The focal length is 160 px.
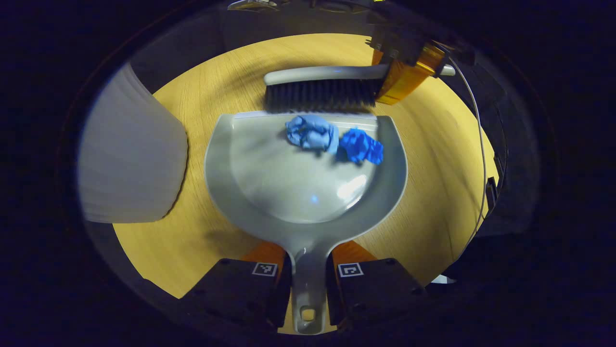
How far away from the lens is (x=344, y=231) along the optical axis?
115 millimetres

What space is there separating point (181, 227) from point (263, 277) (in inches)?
6.28

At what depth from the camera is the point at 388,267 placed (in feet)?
0.21

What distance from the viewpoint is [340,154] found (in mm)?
148

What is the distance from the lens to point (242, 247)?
0.14 m

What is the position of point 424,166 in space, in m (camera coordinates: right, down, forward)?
(0.156, -0.015, 0.160)

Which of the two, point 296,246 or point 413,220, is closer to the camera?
point 296,246

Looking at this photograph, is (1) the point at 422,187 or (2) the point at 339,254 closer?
(2) the point at 339,254

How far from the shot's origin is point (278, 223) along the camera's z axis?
131 mm

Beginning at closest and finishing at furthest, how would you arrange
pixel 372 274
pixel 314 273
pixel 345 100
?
pixel 372 274
pixel 314 273
pixel 345 100

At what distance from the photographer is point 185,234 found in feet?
0.45

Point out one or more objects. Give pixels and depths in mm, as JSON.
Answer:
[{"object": "dustpan", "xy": [270, 192], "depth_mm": 143}]

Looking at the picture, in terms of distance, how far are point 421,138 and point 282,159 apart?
188mm

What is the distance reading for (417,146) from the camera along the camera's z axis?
16.2 centimetres

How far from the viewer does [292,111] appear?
144 mm

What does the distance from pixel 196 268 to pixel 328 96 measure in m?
0.28

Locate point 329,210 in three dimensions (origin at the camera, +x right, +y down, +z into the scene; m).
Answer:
(0.021, 0.036, 0.141)

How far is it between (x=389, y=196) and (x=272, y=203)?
0.357 feet
